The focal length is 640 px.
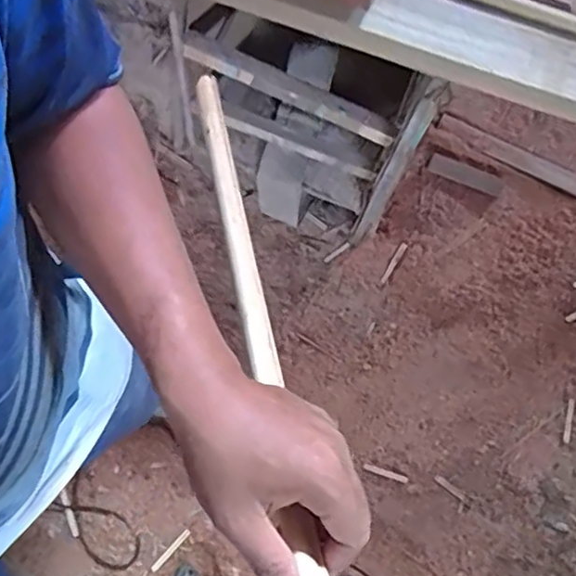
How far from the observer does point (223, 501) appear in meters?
0.355

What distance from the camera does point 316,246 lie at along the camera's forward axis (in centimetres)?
165.2

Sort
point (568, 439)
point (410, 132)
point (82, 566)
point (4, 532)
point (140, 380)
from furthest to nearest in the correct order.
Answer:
point (568, 439) → point (82, 566) → point (410, 132) → point (140, 380) → point (4, 532)

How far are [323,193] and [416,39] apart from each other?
2.122 feet

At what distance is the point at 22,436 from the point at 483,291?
1366 millimetres

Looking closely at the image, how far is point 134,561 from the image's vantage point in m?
1.381

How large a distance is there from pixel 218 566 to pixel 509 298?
0.948m

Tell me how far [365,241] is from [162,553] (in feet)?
2.885

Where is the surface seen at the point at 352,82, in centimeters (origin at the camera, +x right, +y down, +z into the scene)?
(15.2, -48.3, 151.5)

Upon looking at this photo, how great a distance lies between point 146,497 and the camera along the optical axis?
1428 millimetres

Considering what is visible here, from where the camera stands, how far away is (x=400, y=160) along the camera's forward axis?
3.655 feet

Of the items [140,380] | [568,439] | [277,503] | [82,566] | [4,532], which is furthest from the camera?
[568,439]

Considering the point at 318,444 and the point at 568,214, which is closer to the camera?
the point at 318,444

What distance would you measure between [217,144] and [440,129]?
3.944 feet

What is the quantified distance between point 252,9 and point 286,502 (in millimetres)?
715

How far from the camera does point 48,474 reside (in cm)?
60.6

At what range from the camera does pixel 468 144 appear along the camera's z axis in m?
1.692

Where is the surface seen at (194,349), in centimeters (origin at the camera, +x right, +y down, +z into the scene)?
(-5.7, 3.7, 38.3)

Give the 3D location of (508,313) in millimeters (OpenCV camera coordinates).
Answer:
(550, 65, 1598)

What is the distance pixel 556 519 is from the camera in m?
1.462

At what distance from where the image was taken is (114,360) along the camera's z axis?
2.208 feet

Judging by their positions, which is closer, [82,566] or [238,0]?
[238,0]

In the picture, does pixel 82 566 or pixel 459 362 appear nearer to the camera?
pixel 82 566
